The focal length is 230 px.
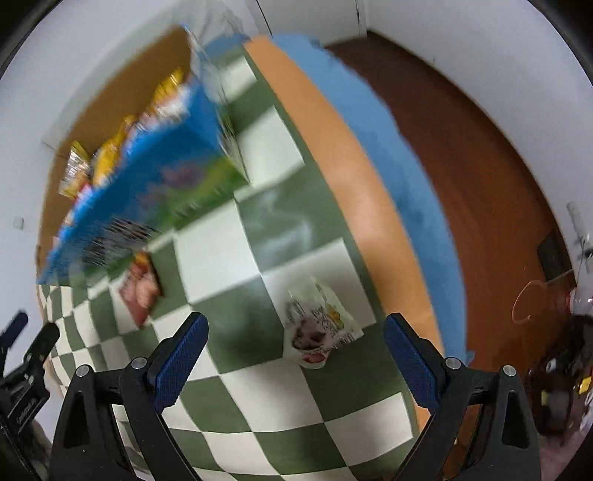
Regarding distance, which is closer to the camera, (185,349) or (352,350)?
(185,349)

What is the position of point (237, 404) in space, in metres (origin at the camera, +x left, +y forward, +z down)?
(0.062, 0.198, 0.165)

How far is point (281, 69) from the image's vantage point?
22.3 centimetres

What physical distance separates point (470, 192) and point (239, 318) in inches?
47.06

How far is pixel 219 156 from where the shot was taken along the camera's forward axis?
0.161 meters

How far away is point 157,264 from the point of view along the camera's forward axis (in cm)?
23.2

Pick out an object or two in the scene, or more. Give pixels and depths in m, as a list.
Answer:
- checked cloth [259,389]: 0.194 m
- white packet [319,329]: 0.178 m
- desk [282,411]: 0.188 m

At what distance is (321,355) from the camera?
18.1 centimetres

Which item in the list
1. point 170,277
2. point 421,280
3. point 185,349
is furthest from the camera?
point 170,277

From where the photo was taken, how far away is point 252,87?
0.228 m

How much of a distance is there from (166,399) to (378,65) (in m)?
1.827

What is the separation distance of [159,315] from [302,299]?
173 mm

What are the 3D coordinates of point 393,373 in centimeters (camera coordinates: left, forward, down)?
(-9.1, 17.4, 11.4)

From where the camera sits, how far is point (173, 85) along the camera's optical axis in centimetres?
22.3

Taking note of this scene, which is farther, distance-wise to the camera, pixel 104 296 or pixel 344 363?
pixel 104 296

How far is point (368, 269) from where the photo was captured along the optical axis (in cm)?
18.3

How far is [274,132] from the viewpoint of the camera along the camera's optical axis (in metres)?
0.210

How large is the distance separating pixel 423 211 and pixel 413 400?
0.189m
